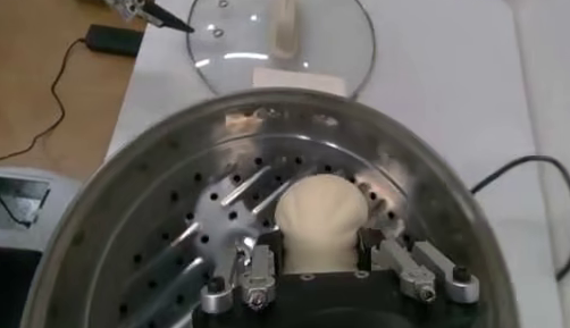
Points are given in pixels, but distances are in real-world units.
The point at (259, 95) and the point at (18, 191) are 94 cm apart.
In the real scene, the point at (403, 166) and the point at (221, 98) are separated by 15 cm, point to point.
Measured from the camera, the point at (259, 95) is 28 cm away.
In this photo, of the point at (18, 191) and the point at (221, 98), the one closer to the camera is the point at (221, 98).
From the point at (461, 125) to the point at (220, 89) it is 35 cm.
